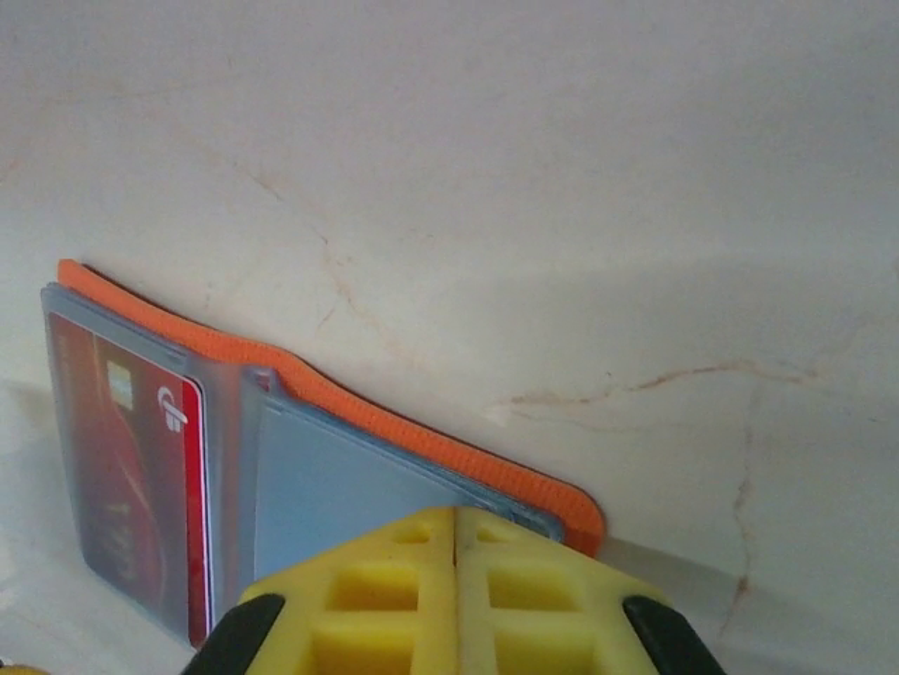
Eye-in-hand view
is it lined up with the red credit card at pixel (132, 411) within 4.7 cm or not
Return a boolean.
False
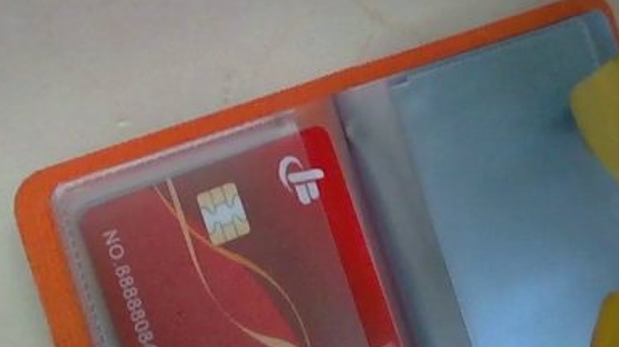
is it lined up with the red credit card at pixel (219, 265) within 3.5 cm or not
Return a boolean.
True
